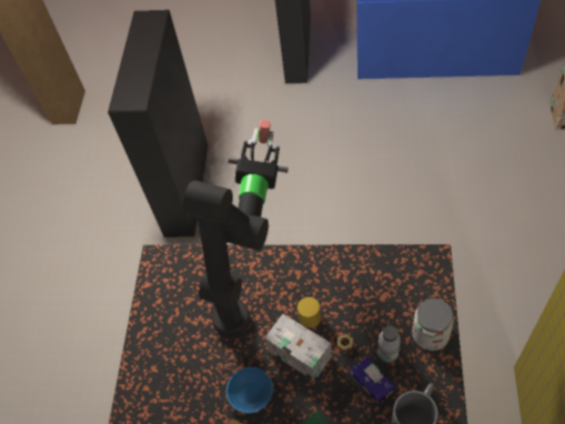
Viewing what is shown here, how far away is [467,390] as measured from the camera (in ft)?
7.25

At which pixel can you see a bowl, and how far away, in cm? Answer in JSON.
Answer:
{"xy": [249, 390], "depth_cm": 144.3}

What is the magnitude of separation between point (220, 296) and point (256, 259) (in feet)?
0.87

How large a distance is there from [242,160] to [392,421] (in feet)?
1.99

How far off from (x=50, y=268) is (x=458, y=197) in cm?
160.4

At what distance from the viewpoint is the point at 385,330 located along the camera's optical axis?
1.38 m

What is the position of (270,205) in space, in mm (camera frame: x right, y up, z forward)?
(-48, 23, 2696)

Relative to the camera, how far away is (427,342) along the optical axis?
1423 millimetres

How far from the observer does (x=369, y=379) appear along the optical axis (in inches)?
55.55

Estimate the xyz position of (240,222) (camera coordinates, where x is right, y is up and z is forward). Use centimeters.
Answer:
(-7.8, -2.0, 126.5)

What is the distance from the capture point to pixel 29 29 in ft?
8.57

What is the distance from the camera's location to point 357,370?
1.42 metres

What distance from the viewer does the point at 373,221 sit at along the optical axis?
2.61 m

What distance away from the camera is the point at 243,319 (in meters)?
1.50

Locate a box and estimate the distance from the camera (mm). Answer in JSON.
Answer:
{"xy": [372, 380], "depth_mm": 1409}
